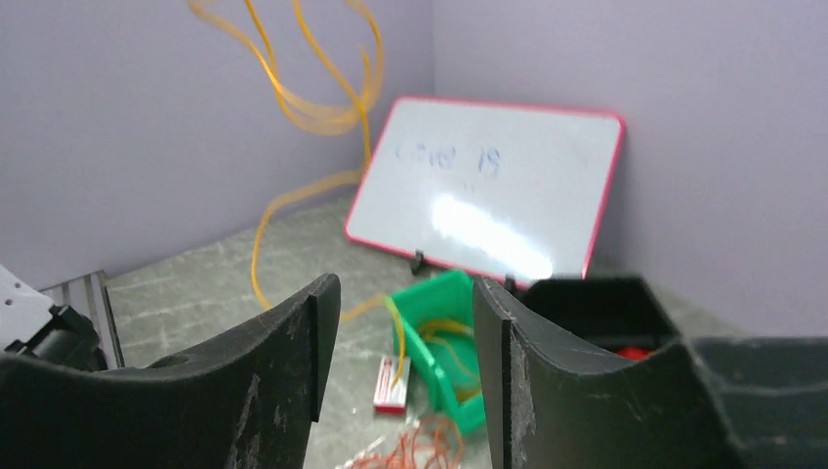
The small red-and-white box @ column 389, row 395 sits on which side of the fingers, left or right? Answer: left
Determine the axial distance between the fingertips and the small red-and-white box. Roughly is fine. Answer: 4in
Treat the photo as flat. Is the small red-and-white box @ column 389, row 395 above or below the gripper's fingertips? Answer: below
